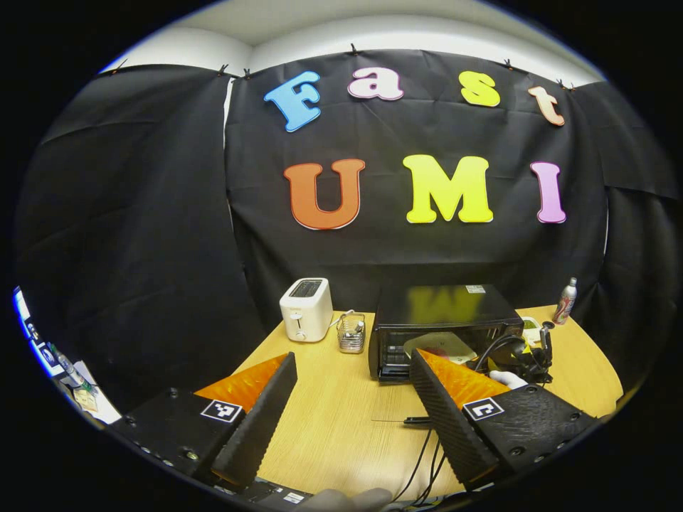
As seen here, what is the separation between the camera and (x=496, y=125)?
0.577m

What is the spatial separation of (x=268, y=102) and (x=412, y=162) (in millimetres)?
645

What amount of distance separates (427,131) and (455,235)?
43.7 cm

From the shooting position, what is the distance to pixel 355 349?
0.564m

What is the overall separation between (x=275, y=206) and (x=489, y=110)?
3.115ft

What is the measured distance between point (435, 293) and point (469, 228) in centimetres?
36.0

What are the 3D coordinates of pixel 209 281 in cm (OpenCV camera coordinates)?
(-49.7, 10.6, 74.7)

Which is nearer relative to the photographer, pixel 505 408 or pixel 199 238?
pixel 505 408

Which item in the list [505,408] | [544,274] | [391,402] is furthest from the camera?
[544,274]

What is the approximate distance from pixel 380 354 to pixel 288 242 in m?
0.582

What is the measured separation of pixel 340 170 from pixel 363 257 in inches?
14.11

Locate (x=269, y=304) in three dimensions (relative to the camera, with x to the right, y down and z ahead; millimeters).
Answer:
(-319, 238, 952)

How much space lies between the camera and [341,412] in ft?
1.205

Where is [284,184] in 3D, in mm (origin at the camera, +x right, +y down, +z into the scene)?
(-212, -300, 787)

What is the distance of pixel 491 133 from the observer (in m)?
0.594

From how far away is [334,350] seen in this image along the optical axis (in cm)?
58.2

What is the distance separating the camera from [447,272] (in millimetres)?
749

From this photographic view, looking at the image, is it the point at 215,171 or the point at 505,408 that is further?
the point at 215,171

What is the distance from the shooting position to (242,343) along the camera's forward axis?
33.72 inches

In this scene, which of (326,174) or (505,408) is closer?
(505,408)

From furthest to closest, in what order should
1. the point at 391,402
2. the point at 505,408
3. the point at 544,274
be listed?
the point at 544,274, the point at 391,402, the point at 505,408

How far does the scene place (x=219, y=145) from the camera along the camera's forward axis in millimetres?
719

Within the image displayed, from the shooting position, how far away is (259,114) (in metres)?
0.708
